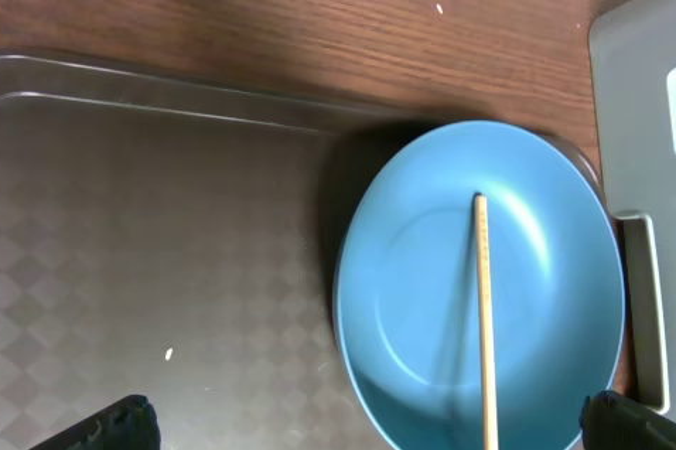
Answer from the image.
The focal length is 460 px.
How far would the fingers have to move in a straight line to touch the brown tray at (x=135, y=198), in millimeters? 186
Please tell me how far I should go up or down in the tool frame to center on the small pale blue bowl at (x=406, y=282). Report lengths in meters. down 0.068
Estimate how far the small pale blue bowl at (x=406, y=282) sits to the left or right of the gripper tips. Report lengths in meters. right 0.025
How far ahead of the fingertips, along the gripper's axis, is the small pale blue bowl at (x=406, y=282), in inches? 7.0
